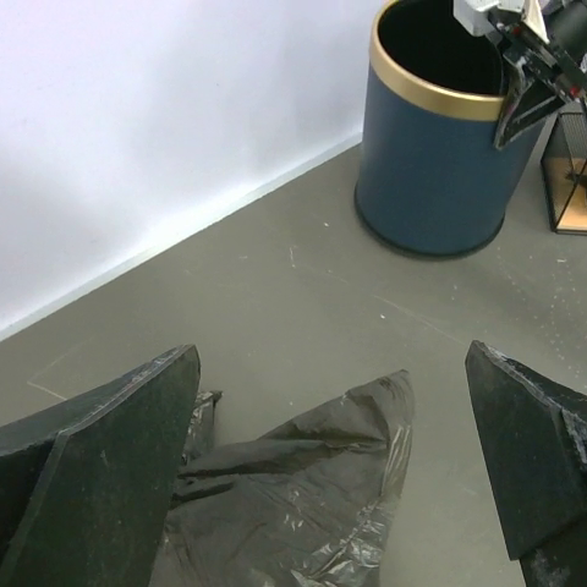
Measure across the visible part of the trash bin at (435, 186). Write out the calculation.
Real span ≈ 20.4 cm
Edge pixels: (365, 120), (537, 137)
Span in the image = sqrt((537 - 365)^2 + (137 - 120)^2) = 173 px
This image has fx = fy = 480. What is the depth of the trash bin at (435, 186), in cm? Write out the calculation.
Distance from the camera = focal length * real span / span in the image = 480 * 20.4 / 173 = 56.6 cm
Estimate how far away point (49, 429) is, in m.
0.082
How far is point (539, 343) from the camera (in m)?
0.612
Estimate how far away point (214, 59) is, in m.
0.631
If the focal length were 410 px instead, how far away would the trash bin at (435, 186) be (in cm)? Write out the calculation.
Distance from the camera = focal length * real span / span in the image = 410 * 20.4 / 173 = 48.3 cm
